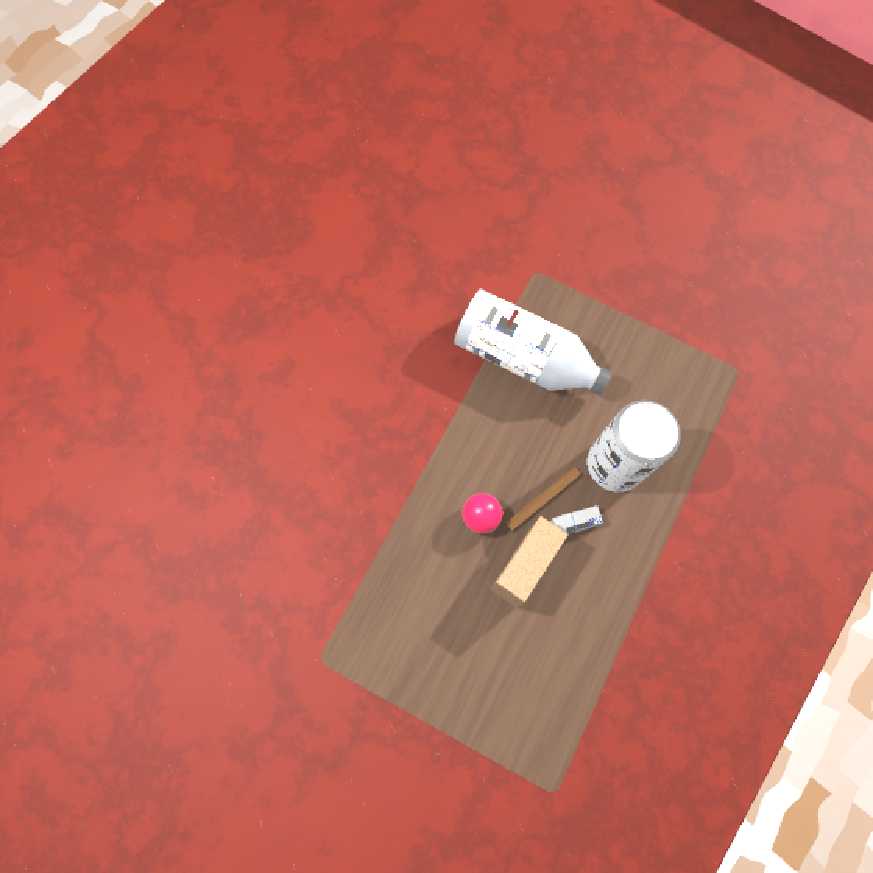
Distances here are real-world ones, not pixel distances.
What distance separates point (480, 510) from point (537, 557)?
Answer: 76 millimeters
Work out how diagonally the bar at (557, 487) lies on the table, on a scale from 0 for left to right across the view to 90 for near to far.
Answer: 39°
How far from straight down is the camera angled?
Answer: 18°
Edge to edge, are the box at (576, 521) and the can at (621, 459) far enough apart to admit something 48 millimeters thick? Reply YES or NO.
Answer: NO
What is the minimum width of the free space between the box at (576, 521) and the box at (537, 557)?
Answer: 5 millimeters
